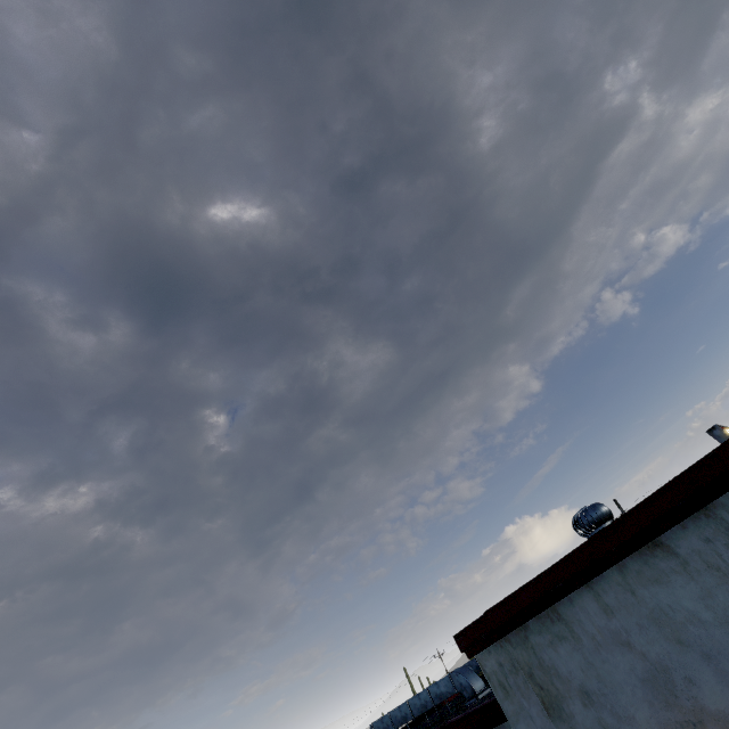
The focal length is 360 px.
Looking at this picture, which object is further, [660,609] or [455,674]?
[455,674]

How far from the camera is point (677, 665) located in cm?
292

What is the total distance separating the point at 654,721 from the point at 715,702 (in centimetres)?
53

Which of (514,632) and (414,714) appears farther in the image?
(414,714)

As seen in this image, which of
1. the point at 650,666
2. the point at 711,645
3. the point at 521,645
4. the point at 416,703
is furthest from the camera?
the point at 416,703

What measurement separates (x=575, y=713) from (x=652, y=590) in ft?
4.73

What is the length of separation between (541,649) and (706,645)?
1417 mm

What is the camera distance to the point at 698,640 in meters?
2.85

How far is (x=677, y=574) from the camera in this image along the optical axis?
2.99 m

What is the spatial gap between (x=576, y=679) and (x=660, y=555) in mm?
1472

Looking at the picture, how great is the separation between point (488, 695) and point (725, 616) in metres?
8.00

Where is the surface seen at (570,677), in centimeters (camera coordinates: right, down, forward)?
(196, 298, 347)

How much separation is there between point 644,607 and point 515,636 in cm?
137

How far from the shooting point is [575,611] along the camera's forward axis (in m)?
3.51

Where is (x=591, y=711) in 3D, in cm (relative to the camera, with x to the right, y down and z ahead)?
(206, 314, 330)

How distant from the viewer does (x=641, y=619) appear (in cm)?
312

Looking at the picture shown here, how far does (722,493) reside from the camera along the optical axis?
282 cm

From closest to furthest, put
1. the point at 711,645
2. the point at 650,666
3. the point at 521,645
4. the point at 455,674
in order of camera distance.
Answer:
the point at 711,645 < the point at 650,666 < the point at 521,645 < the point at 455,674

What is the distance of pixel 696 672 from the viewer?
9.29ft

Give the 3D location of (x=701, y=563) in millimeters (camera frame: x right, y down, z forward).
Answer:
(2675, 1579, 2896)

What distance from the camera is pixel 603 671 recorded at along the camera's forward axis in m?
3.28

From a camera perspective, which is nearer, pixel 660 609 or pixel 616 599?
pixel 660 609

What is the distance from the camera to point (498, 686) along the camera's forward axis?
3965mm
